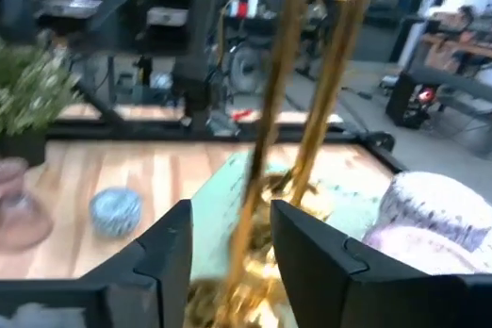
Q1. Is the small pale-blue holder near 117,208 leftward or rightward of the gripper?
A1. left

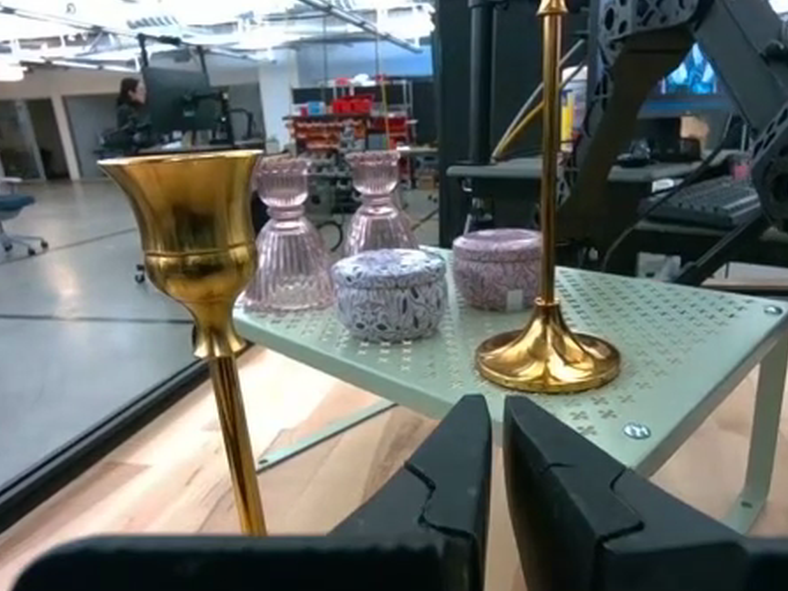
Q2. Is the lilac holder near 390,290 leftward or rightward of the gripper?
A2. left

